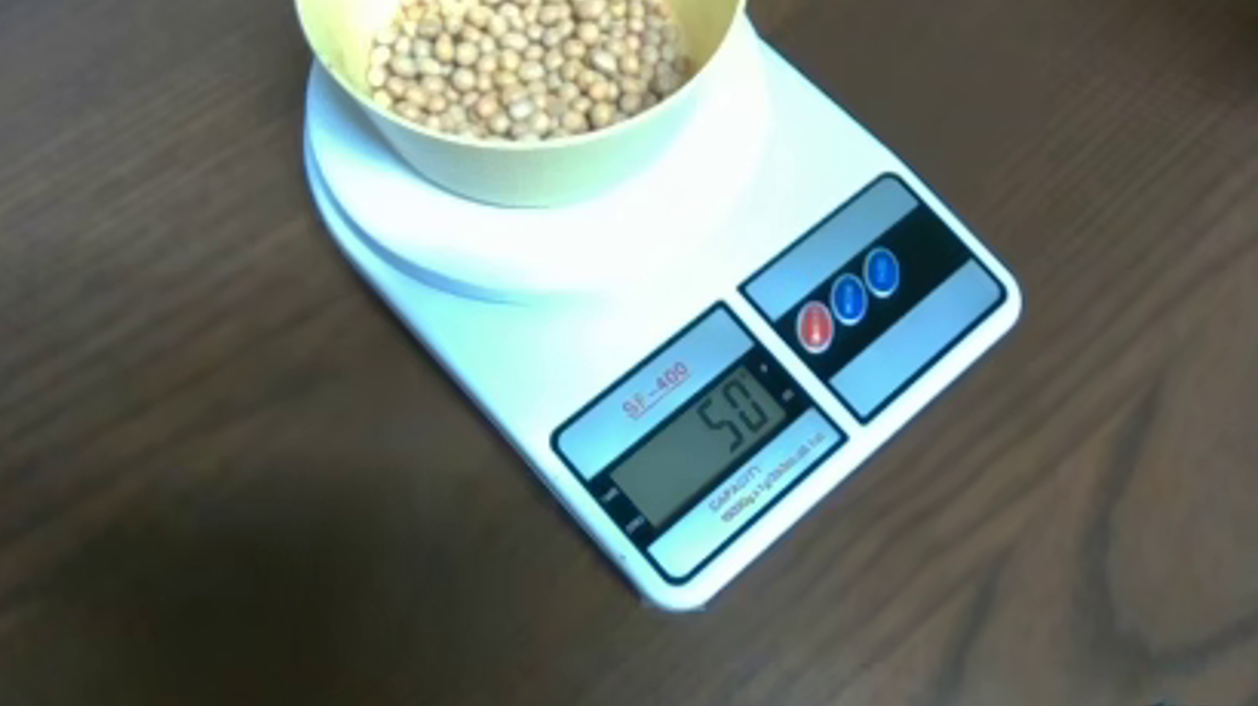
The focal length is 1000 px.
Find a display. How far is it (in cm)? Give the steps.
Position in the image: (731, 418)
Opposite edges: (633, 500), (765, 390)
Apparent size = sqrt((765 - 633)**2 + (500 - 390)**2) = 172 px
Physical size ~ 5.0 cm
Depth = focal length * physical size / apparent size = 1000 * 5.0 / 172 = 29.1 cm
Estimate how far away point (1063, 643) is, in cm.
27.9
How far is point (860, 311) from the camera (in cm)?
29.7
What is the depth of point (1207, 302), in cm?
32.5
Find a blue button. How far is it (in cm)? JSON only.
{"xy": [882, 265], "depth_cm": 30.2}
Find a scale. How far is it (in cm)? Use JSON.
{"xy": [698, 326], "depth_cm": 28.9}
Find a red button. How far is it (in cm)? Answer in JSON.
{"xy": [814, 317], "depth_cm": 29.5}
